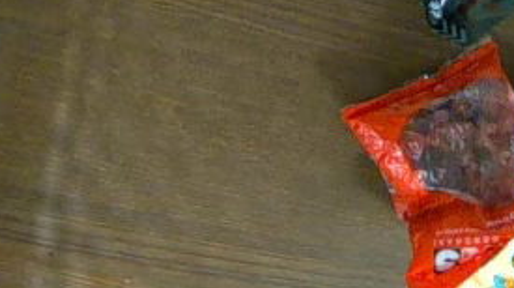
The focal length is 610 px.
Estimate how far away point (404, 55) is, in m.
0.395
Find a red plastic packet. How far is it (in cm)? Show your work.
Position in the image: (445, 131)
Endpoints: (413, 82), (493, 253)
Size in pixels = √((493 − 413)² + (253 − 82)²) = 189 px
Physical size ≈ 11.1 cm
Depth = focal length × physical size / size in pixels = 610 × 11.1 / 189 = 35.8 cm
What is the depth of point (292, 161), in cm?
39.3
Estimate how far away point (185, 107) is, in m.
0.391
